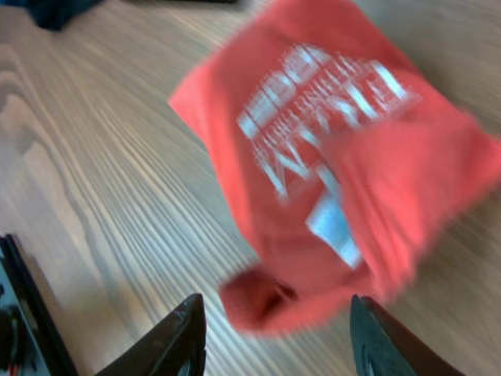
**After a 0.3 m push forward along its pointing axis, is the end effector still shy of the red fabric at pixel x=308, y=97? Reply YES or NO.**
NO

**Say whether the arm needs to shift left or right to align with the red fabric.**
Right

